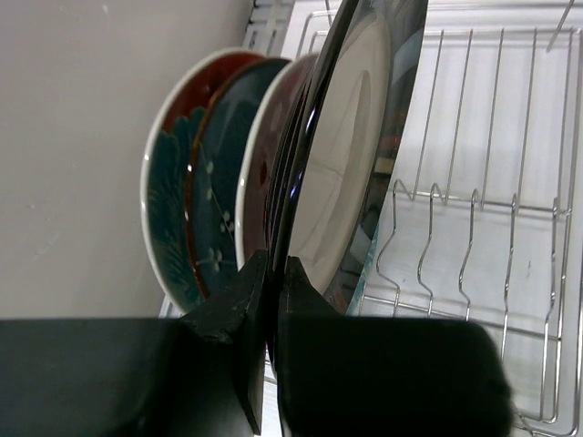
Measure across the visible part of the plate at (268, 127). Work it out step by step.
True span ≈ 12.1 cm
Opposite edges: (237, 265), (291, 62)
Apparent span = √((291 - 237)² + (265 - 62)²) = 210 px
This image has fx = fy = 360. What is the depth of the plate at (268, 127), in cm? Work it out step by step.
Depth = focal length · true span / apparent span = 360 · 12.1 / 210 = 20.7 cm
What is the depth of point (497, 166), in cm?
35.4
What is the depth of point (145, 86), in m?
0.383
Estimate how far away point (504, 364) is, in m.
0.309
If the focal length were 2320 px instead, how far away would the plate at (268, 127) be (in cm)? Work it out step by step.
Depth = focal length · true span / apparent span = 2320 · 12.1 / 210 = 133.7 cm
